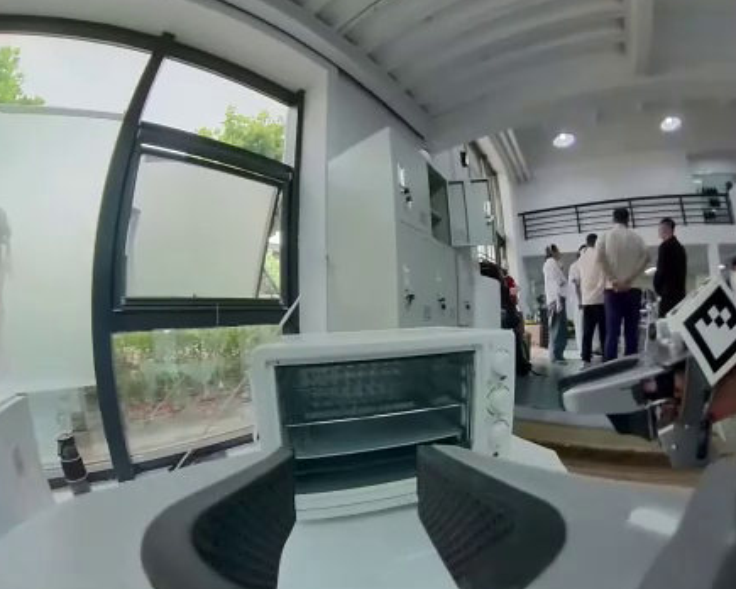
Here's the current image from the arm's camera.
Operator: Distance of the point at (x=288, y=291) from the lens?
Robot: 54.9 inches
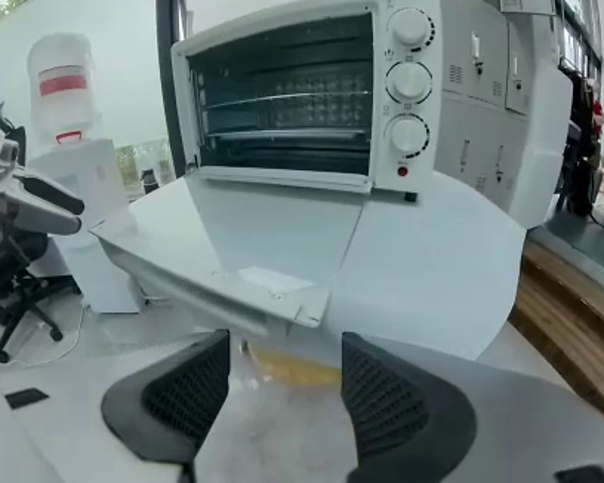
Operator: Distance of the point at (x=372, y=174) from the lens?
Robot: 11.0 inches
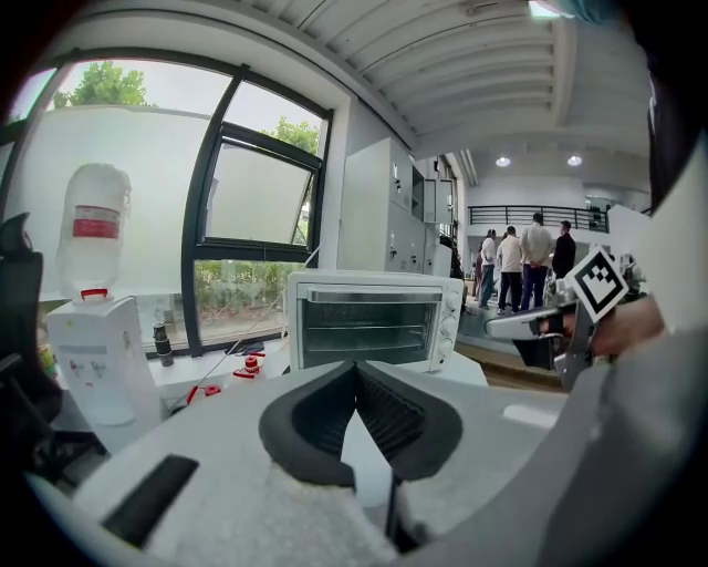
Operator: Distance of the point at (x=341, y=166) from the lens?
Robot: 47.2 inches
